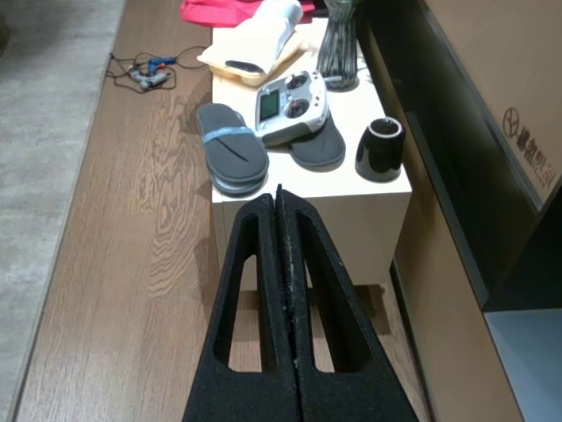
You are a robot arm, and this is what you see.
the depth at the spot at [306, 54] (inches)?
About 52.3 inches
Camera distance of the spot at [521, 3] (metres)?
About 0.785 metres
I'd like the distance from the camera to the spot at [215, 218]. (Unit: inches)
About 39.2 inches
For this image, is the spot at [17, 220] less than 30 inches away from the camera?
No
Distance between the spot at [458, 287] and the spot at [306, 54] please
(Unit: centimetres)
About 70.1 centimetres
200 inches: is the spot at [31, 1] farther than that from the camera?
No
